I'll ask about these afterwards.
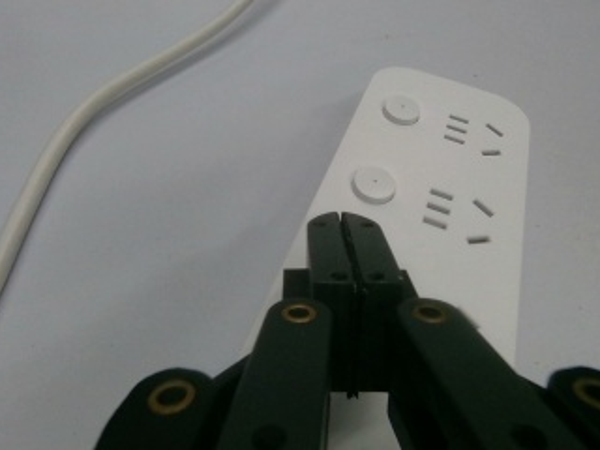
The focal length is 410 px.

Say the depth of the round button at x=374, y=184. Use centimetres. 13.5 cm
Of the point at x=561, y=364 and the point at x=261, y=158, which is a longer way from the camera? The point at x=261, y=158
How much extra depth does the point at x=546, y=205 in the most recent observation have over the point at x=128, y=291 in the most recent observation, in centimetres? 4.1 cm
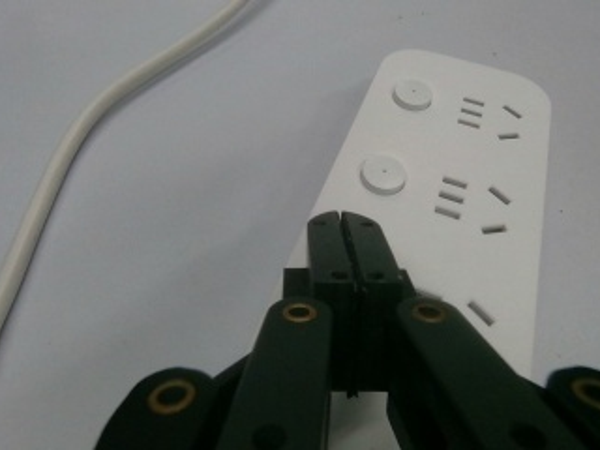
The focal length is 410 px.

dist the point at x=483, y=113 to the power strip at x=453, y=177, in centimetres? 3.5 cm
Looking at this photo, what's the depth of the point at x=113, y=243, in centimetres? 15.1 cm
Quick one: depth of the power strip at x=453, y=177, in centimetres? 13.3 cm
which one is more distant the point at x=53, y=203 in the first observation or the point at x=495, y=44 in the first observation The point at x=495, y=44 in the first observation
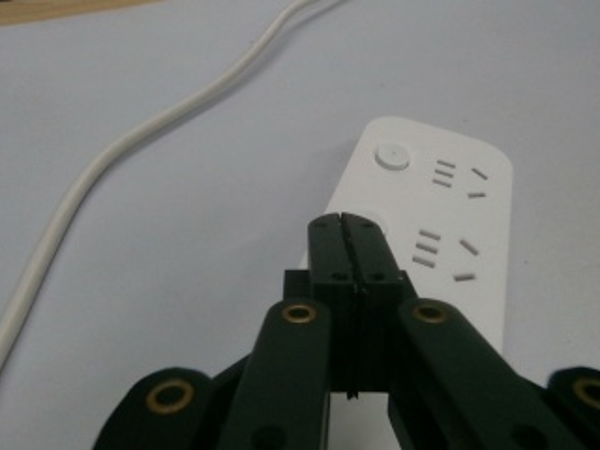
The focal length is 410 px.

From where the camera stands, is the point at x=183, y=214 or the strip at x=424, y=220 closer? The strip at x=424, y=220
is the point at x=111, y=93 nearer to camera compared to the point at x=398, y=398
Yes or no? No
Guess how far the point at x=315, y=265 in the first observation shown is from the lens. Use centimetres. 8.4 cm
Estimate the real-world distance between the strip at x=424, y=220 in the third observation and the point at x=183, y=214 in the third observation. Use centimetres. 10.5 cm
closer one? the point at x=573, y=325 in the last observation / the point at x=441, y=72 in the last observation The point at x=573, y=325 in the last observation
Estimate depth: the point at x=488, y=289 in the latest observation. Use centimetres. 13.5 cm
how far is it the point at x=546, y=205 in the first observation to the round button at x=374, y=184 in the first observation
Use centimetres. 9.7 cm
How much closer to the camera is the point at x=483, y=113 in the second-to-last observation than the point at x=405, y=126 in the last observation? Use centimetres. 3.9 cm
